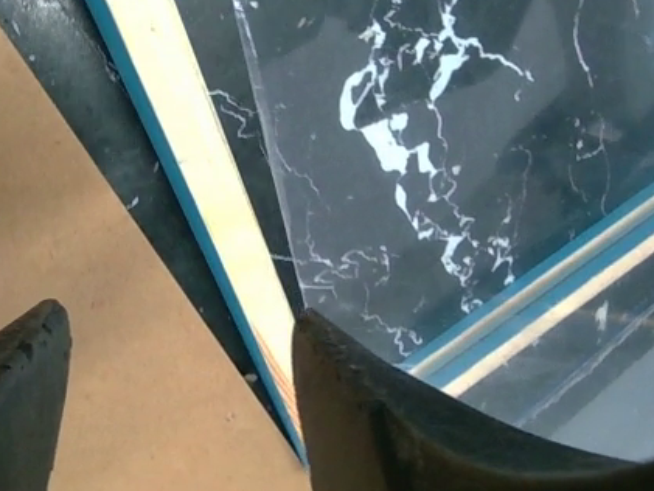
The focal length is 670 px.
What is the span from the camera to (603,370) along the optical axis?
47.5 centimetres

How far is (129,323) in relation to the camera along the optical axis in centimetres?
20.9

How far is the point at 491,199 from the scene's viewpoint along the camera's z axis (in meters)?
0.30

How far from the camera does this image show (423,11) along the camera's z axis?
0.22 metres

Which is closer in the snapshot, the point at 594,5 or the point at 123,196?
the point at 123,196

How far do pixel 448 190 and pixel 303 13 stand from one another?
0.359 feet

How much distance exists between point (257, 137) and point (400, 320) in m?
0.13

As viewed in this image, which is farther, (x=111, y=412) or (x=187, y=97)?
(x=111, y=412)

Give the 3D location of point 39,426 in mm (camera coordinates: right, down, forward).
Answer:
(-52, 33, 114)

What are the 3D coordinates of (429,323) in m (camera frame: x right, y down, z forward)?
(0.045, 0.036, 0.323)

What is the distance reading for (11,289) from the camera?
177mm

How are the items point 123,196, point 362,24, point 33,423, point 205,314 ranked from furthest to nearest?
point 205,314 → point 362,24 → point 123,196 → point 33,423

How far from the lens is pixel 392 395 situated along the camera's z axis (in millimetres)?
96

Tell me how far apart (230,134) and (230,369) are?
94 millimetres

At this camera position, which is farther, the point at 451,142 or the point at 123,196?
the point at 451,142

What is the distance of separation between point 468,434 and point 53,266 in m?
0.14

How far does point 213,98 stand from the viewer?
7.50 inches

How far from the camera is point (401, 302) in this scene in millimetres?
302

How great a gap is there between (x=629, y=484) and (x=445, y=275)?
26.6cm

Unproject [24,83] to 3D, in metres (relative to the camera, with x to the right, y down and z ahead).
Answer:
(-0.072, -0.039, 0.150)

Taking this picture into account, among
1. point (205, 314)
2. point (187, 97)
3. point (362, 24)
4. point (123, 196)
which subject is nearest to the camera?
point (187, 97)

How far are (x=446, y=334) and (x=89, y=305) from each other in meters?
0.19

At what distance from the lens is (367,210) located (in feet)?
0.84
